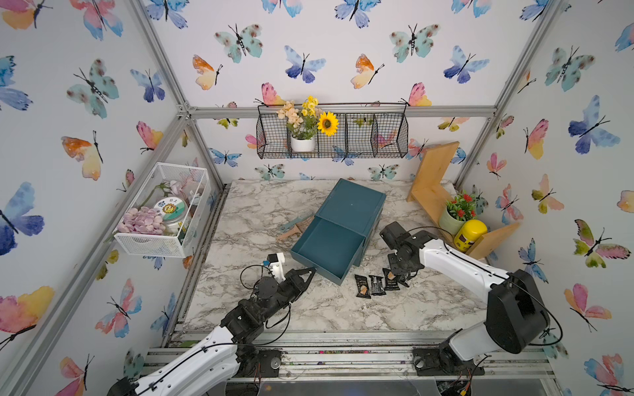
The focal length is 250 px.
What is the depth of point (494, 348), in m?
0.515
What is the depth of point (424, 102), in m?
0.949
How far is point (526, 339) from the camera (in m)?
0.437
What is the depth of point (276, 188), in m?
1.213
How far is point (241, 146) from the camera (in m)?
1.098
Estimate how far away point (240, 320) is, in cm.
59.1
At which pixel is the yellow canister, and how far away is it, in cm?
(472, 230), 84.2 cm
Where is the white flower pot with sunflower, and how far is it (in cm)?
(307, 119), 87.5 cm
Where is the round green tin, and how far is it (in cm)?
(173, 209), 66.6 cm
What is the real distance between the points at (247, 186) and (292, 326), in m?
0.699
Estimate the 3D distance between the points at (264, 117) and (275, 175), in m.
0.338
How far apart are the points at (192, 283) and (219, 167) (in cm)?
53.6
